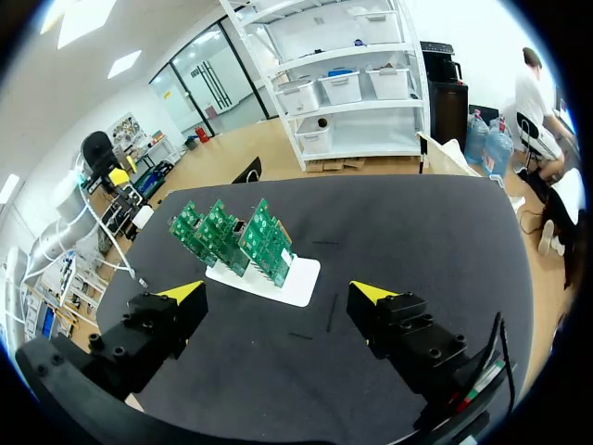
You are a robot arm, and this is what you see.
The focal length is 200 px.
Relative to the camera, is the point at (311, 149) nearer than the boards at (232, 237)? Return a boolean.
False

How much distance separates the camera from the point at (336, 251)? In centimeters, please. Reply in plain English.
The distance between the lens and the point at (336, 251) is 30.8 centimeters.

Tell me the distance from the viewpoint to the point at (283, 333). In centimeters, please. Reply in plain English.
The point at (283, 333) lies at roughly 24.6 centimeters from the camera.

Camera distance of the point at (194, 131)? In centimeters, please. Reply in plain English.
The point at (194, 131) has a depth from the camera of 417.6 centimeters.

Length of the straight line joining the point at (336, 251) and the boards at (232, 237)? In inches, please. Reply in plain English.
The direct distance between the point at (336, 251) and the boards at (232, 237) works out to 6.6 inches.

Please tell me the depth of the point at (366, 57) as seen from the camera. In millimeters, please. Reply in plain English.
The point at (366, 57) lies at roughly 1109 millimeters from the camera.

